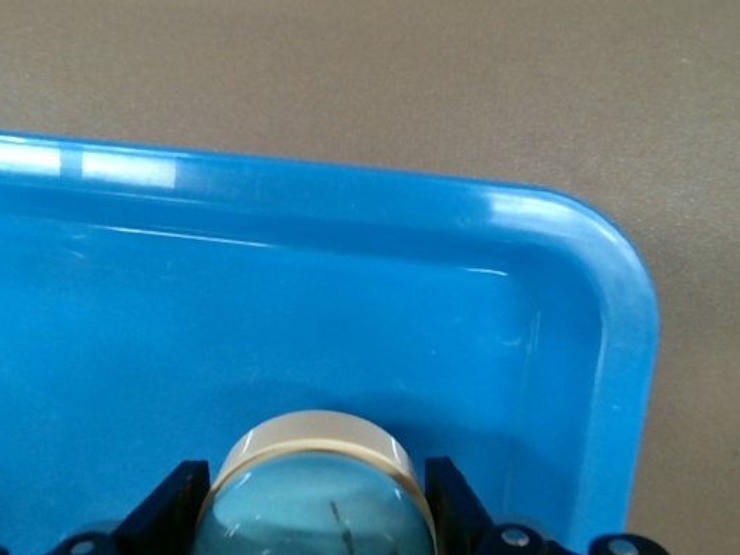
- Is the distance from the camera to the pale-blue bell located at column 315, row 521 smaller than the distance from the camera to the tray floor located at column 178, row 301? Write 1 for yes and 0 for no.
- 1
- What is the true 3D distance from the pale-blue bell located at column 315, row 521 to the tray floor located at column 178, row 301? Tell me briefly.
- ~3.5 in
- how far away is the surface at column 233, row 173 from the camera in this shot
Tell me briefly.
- 5.4 in, roughly.
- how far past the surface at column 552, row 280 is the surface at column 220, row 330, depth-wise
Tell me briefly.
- By about 0.9 in.
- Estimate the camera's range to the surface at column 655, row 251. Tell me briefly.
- 6.6 in.
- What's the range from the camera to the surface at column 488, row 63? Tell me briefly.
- Around 6.4 in.
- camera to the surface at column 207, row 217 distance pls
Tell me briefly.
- 6.3 in from the camera.
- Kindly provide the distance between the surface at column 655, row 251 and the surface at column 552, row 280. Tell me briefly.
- Straight line: 1.6 in.
